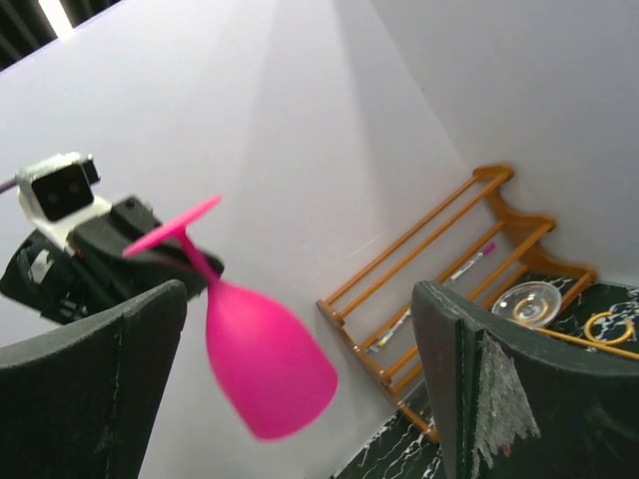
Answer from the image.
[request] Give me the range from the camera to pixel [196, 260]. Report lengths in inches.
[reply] 10.7 in.
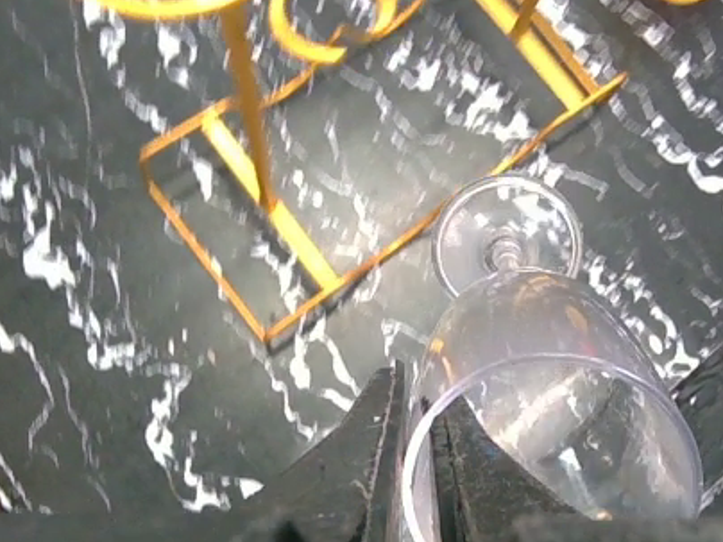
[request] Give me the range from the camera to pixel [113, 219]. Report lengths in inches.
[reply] 20.6 in.
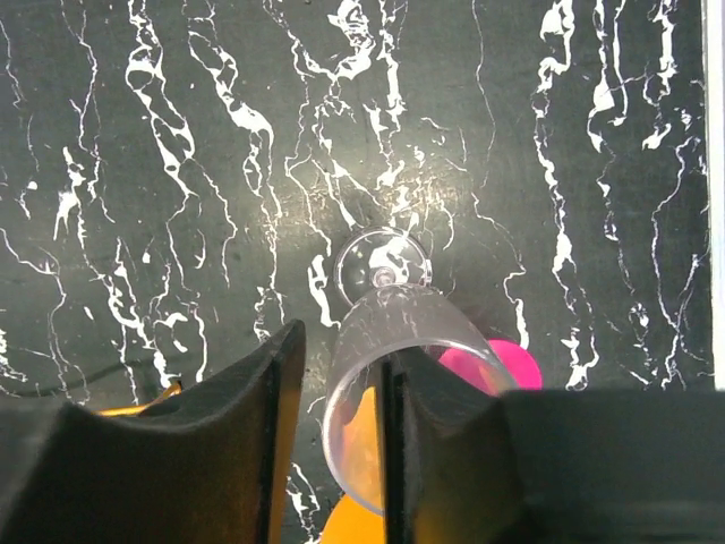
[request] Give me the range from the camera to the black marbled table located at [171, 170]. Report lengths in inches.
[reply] 12.0 in.
